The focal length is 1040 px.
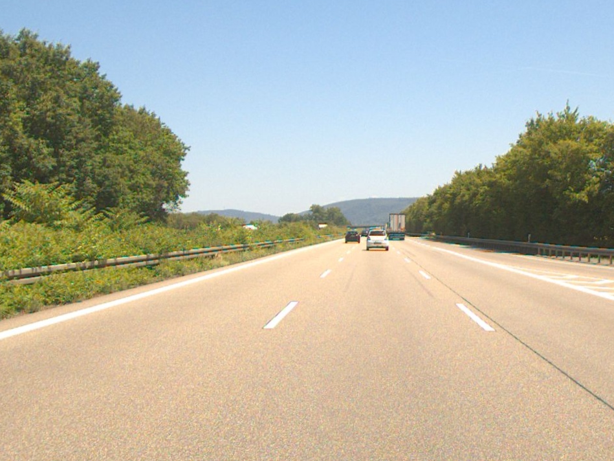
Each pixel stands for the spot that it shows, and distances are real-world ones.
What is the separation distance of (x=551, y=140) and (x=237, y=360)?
6643 centimetres

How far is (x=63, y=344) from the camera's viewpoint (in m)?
14.1

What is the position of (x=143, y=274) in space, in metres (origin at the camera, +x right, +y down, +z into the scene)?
(-4.45, 1.13, 29.16)

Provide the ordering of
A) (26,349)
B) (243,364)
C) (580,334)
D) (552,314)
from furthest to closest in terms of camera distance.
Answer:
(552,314)
(580,334)
(26,349)
(243,364)

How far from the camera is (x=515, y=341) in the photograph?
14379mm

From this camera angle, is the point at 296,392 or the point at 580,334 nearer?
the point at 296,392

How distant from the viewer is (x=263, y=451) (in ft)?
23.9

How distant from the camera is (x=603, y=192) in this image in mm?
67478

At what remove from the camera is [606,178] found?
2636 inches

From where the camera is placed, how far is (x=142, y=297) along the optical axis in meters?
23.5

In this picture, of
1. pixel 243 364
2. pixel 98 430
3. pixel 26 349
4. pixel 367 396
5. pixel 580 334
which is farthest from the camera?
pixel 580 334

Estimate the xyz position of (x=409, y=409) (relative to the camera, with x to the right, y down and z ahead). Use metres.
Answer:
(0.88, 1.48, 9.00)

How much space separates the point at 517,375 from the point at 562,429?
289 cm

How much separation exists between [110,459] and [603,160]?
64.5 m

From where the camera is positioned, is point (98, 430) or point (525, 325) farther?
point (525, 325)

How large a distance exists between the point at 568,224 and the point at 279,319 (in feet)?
189

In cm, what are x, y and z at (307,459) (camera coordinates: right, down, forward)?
(0, 146, 703)

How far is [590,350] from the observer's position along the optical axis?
1317 centimetres

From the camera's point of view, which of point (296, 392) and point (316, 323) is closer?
point (296, 392)

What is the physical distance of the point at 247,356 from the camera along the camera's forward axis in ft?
41.9

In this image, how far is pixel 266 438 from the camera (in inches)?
306

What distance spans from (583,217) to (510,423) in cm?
6236

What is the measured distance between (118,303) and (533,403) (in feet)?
45.0
